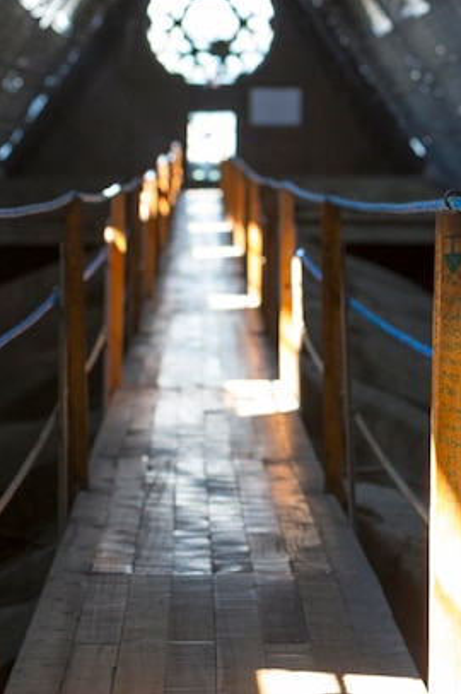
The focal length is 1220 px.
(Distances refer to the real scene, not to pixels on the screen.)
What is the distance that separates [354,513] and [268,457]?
1021 mm

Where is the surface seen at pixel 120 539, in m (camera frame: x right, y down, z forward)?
(-0.38, 0.67, 4.27)

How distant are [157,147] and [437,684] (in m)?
22.0

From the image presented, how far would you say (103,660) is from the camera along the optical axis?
3.27 m

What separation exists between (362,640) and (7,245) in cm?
1979

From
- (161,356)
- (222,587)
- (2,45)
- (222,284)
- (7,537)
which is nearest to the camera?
(222,587)

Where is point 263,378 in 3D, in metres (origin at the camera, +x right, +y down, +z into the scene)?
(0.20, 0.19, 7.20)

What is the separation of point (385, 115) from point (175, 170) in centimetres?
564

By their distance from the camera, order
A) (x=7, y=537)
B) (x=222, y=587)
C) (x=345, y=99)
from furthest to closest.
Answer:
1. (x=345, y=99)
2. (x=7, y=537)
3. (x=222, y=587)

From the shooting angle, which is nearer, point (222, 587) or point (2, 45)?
point (222, 587)

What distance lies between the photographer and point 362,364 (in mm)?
10103

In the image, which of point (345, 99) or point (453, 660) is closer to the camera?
point (453, 660)

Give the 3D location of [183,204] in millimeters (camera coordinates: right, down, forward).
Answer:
(-859, -2606, 22108)

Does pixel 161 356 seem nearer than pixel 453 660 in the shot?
No

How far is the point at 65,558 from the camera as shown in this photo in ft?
13.3

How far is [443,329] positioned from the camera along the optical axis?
2.71 metres

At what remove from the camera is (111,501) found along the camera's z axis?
4725 millimetres

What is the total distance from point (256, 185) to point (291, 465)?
537 cm

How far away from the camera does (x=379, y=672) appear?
320cm

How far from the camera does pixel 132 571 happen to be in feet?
12.9

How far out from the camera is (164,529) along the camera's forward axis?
4.40 m

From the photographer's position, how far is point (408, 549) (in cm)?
578

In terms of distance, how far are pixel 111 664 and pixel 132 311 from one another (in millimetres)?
5489
